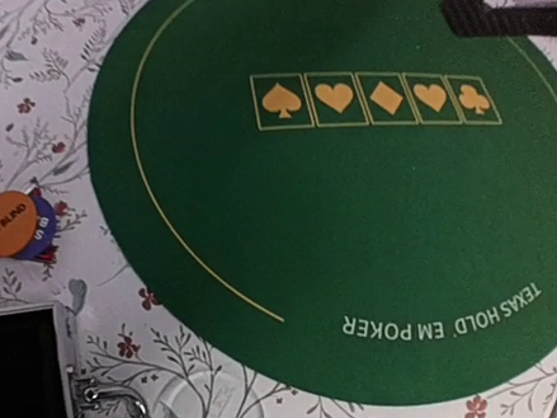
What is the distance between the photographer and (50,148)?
0.976ft

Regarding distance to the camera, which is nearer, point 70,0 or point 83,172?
point 83,172

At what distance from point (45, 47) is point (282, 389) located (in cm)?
35.4

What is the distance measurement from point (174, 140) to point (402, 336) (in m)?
0.209

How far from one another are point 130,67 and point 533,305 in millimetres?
373

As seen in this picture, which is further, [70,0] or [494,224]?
[70,0]

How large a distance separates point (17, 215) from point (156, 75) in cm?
15.9

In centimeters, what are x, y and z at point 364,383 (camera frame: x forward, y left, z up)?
(24.8, -5.4, -10.6)

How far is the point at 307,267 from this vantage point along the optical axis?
27.7 centimetres

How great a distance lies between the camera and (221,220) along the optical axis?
0.935 feet

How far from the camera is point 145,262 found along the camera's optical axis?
26.7cm

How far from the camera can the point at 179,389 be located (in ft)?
0.775

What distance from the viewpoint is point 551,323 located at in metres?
0.278

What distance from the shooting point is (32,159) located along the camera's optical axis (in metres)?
0.292

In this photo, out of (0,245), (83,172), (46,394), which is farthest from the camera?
(83,172)

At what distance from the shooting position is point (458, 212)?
0.310 m

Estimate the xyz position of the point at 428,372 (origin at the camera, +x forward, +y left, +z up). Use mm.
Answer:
(254, -98, -104)

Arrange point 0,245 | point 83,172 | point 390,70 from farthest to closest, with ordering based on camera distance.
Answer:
point 390,70 > point 83,172 > point 0,245

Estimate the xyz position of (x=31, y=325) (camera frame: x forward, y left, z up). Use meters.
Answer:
(0.216, 0.143, -0.067)

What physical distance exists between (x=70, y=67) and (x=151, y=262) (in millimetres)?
198

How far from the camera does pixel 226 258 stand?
0.898 feet

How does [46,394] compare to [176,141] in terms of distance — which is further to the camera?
[176,141]

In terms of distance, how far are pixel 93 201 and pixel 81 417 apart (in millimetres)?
147
